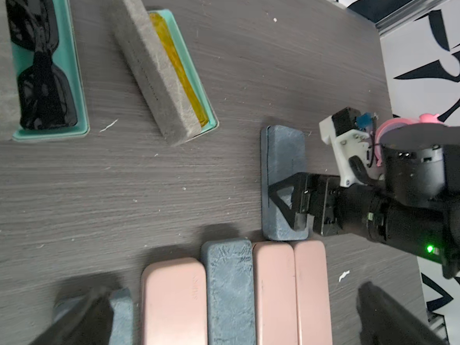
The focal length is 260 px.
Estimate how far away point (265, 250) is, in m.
0.352
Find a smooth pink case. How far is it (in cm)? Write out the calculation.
Pixel: (173, 282)
Endpoints: (142, 328), (207, 328)
Size in the image = 207 - 142 = 65 px
Real size ~ 7.0 cm
Depth = focal length * real size / size in the image = 260 * 7.0 / 65 = 28.0 cm
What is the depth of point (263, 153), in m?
0.412
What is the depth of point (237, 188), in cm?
38.4
